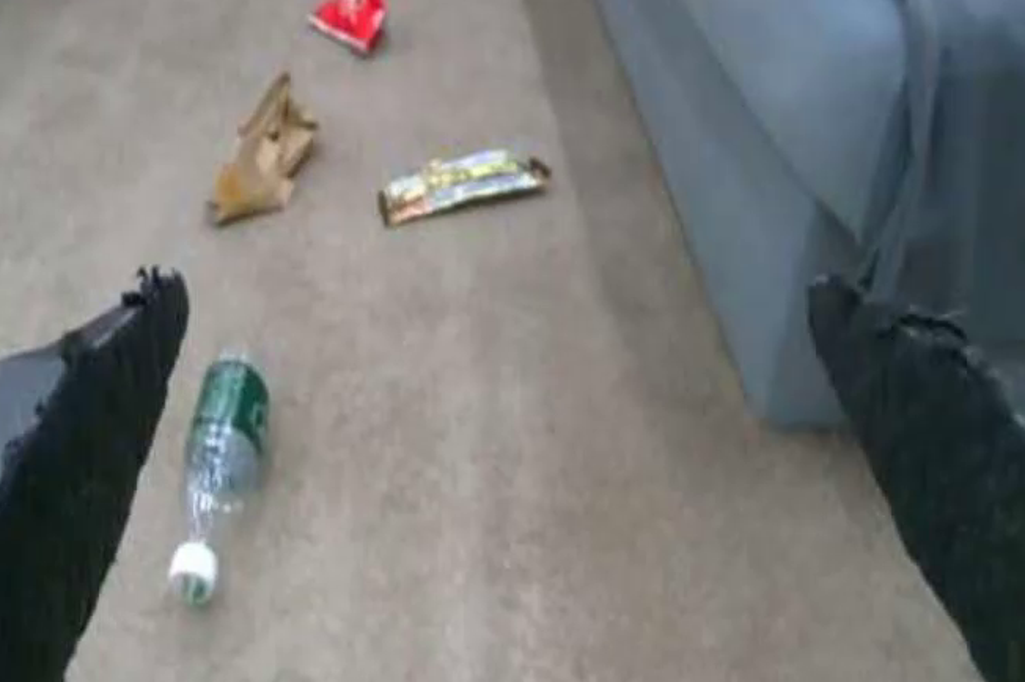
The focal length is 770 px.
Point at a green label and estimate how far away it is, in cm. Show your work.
Pixel: (231, 398)
Opposite edges: (200, 392), (267, 412)
Size in pixels = √((267 - 200)² + (412 - 392)²) = 70 px
Real size ≈ 5.5 cm
Distance = focal length · real size / size in pixels = 770 · 5.5 / 70 = 60.5 cm
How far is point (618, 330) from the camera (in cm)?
76.5
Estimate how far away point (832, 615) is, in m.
0.558
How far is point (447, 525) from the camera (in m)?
0.613
